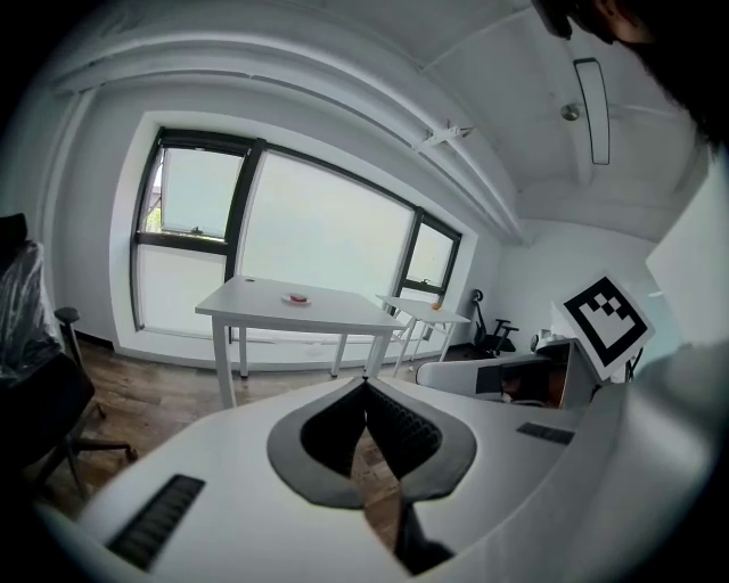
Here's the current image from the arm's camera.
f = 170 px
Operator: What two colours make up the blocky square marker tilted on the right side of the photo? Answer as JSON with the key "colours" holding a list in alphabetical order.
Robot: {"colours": ["black", "white"]}
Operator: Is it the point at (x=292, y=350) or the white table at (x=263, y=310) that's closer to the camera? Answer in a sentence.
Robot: The white table at (x=263, y=310) is nearer the lens.
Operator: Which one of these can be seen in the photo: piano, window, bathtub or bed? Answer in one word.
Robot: Window
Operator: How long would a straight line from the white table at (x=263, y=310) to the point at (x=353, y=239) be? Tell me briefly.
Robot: approx 1.20 meters
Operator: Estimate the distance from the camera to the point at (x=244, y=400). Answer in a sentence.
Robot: Its depth is about 0.90 meters.
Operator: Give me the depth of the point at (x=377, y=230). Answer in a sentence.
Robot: It's 1.70 meters away.
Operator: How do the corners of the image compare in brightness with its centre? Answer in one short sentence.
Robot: The corners are much darker than the centre.
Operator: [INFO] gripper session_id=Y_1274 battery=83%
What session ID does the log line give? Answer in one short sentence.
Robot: The session ID is Y_1274.
